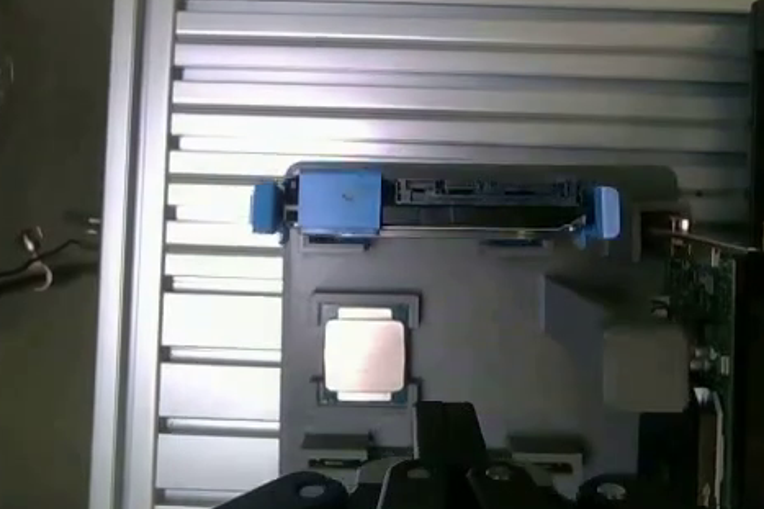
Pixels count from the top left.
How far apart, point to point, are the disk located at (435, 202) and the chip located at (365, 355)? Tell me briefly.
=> 0.158 m
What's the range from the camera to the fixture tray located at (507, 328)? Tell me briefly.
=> Around 0.344 m.
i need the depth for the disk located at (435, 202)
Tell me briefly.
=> Estimated at 0.203 m.
